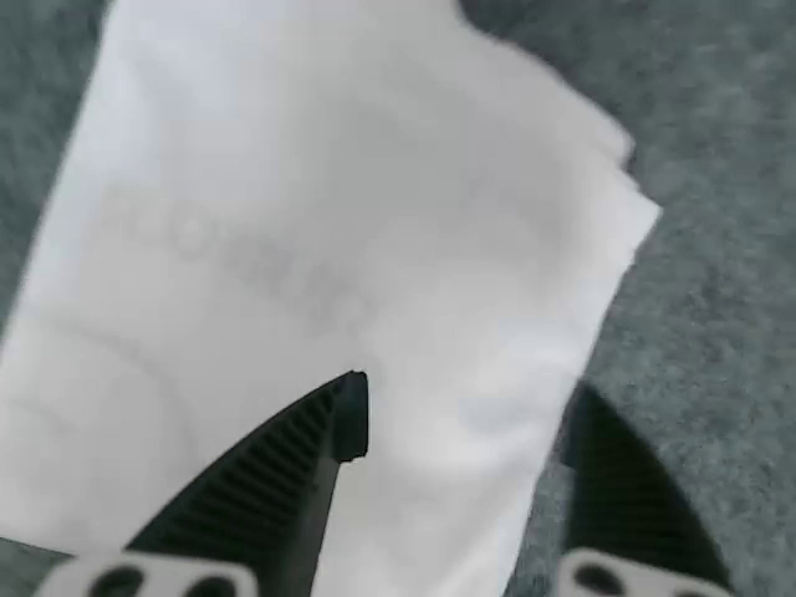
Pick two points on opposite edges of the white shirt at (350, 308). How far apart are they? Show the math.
True size ≈ 16.0 cm
Edge pixels: (45, 209), (576, 382)
Size in the image = √((576 - 45)² + (382 - 209)²) = 558 px
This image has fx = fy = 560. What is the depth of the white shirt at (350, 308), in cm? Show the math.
Distance from the camera = focal length × true size / size in the image = 560 × 16.0 / 558 = 16.1 cm
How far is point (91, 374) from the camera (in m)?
0.154
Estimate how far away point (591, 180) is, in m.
0.166
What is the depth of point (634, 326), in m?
0.184
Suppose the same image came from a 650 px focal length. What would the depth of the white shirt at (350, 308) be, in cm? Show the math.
Distance from the camera = focal length × true size / size in the image = 650 × 16.0 / 558 = 18.6 cm
